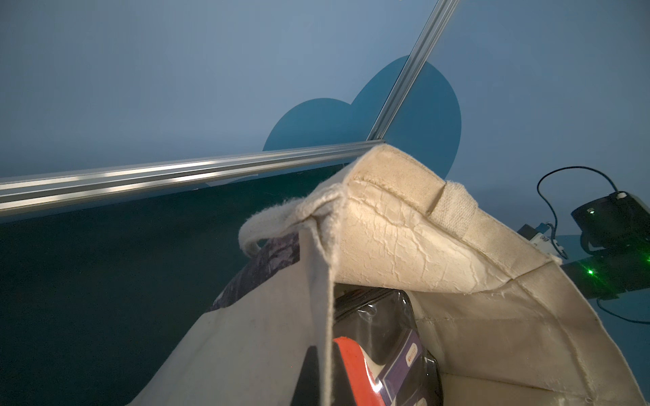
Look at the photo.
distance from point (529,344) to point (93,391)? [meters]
0.440 metres

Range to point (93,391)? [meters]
0.232 metres

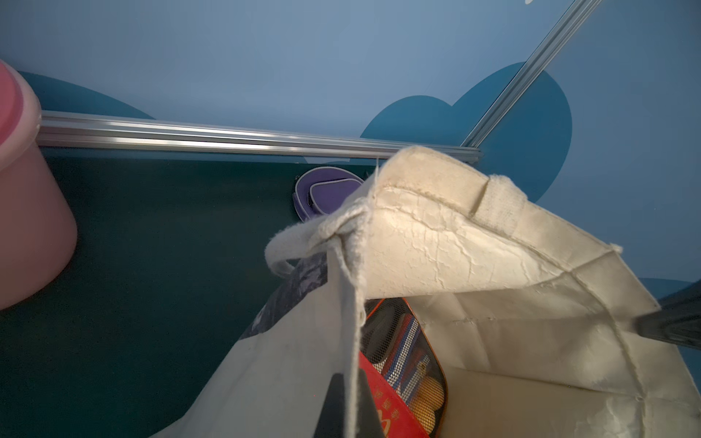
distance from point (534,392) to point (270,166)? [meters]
0.497 metres

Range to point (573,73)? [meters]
0.568 metres

